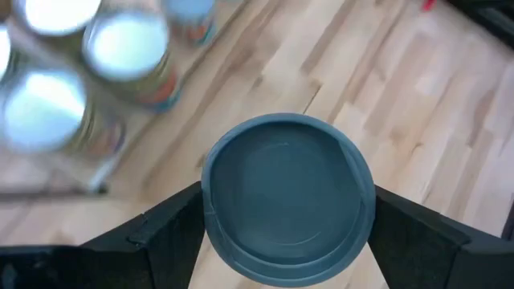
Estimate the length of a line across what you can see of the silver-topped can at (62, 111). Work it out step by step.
Physical size ≈ 6.7 cm
Opposite edges: (60, 150), (65, 71)
Apparent size = √((65 - 60)² + (150 - 71)²) = 79 px
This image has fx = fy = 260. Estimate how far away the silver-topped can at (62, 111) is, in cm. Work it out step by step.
Distance from the camera = focal length × physical size / apparent size = 260 × 6.7 / 79 = 22.1 cm
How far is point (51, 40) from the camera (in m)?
0.217
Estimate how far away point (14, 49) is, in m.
0.213
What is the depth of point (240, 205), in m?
0.106
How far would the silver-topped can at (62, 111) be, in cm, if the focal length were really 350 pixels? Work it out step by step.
Distance from the camera = focal length × physical size / apparent size = 350 × 6.7 / 79 = 29.7 cm
